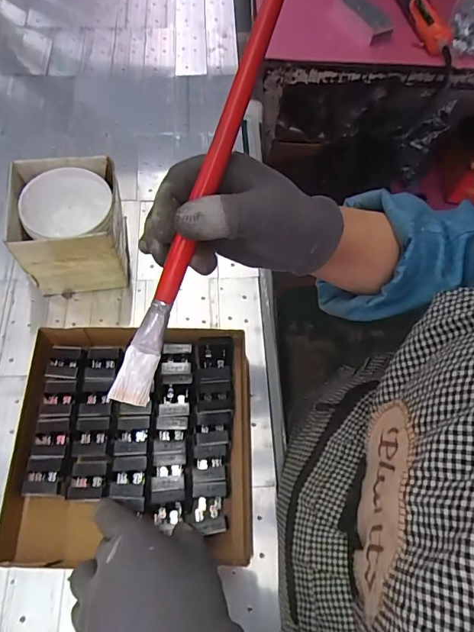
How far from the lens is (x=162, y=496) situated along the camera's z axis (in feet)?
1.303

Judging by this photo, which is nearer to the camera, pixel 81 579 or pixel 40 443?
pixel 81 579

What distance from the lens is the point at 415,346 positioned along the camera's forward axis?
274 millimetres

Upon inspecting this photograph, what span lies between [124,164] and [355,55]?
0.498 m

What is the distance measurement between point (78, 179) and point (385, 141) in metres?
0.884

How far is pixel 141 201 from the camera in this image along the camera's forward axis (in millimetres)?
587

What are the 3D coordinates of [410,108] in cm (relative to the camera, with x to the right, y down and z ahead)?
(41.0, -49.3, 104.4)

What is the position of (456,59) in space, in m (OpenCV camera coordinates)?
(0.383, -0.448, 0.771)

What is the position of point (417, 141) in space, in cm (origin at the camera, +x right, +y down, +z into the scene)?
(45.4, -43.9, 110.9)

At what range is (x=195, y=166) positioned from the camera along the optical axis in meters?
0.274

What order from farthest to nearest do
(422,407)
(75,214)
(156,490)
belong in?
1. (75,214)
2. (156,490)
3. (422,407)

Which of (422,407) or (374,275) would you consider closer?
(422,407)

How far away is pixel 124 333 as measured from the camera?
45.9 cm

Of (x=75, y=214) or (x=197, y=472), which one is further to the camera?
(x=75, y=214)

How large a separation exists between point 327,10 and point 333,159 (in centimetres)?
38.1

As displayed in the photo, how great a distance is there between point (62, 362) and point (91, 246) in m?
0.124

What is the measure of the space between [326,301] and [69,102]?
52.8 centimetres

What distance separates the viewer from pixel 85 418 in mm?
424

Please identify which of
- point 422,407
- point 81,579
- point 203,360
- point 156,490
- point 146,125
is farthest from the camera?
point 146,125

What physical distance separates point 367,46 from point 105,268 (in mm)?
653

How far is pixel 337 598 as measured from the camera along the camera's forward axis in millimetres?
316

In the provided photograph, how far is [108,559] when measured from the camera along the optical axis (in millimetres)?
302

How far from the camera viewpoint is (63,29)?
72.2cm
